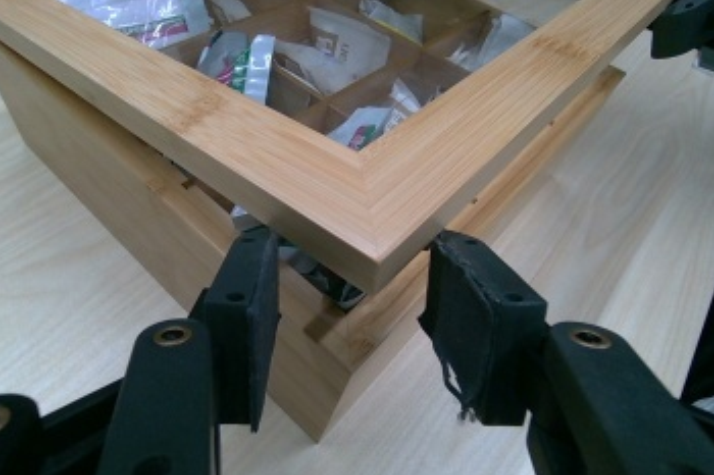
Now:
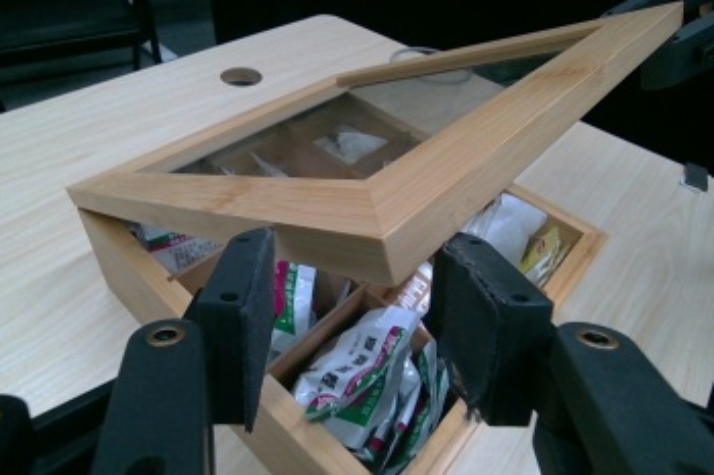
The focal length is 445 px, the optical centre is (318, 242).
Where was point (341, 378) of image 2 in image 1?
hidden
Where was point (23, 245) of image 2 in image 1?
out of view
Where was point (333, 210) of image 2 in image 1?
moved
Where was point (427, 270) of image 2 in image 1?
[408, 101]
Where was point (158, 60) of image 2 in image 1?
out of view
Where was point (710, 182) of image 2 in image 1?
out of view
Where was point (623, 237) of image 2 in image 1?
[630, 114]
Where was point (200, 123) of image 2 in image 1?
out of view
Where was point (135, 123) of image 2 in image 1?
out of view
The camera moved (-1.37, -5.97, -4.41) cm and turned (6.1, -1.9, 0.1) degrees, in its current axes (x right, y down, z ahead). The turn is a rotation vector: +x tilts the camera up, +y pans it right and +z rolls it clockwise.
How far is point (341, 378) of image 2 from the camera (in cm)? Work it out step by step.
Match in image 1: hidden, so can't triangulate
Depth ≈ 18.8 cm
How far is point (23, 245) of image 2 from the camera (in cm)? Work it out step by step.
Match in image 1: out of view, so can't triangulate
Depth ≈ 32.3 cm
